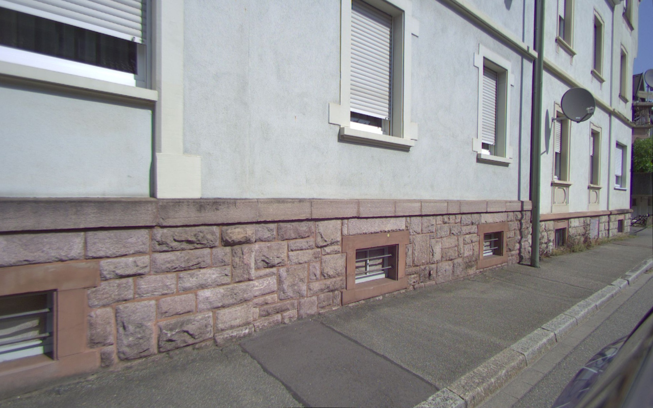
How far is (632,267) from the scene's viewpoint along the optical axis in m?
7.47

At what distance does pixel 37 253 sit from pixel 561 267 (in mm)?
8472

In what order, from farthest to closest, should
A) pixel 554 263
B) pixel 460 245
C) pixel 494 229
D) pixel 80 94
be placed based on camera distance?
pixel 554 263
pixel 494 229
pixel 460 245
pixel 80 94

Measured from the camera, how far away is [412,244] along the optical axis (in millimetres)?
4899

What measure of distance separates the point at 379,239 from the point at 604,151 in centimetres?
1181

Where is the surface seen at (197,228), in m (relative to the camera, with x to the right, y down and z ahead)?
(-1.05, 0.23, 2.86)

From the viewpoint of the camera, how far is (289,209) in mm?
3500

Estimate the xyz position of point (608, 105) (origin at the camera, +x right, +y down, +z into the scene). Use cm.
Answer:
(990, -314, 1168)

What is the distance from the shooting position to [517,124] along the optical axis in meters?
7.14

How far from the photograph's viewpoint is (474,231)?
6.01 m

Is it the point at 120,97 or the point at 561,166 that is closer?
the point at 120,97

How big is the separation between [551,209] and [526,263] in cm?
214

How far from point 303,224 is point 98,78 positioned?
220 cm

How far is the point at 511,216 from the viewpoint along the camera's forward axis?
22.7ft

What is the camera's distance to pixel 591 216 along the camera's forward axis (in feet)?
34.6

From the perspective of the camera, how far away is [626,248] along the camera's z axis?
10.4 metres

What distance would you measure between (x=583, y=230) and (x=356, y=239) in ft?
30.6

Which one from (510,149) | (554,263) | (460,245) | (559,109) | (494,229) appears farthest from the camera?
(559,109)

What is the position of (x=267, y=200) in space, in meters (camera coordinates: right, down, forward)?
(-0.54, 0.00, 3.34)

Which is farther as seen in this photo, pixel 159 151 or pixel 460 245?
pixel 460 245

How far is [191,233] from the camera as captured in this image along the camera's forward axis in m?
2.82

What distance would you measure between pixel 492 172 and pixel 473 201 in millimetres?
1007

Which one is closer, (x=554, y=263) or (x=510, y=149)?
(x=510, y=149)
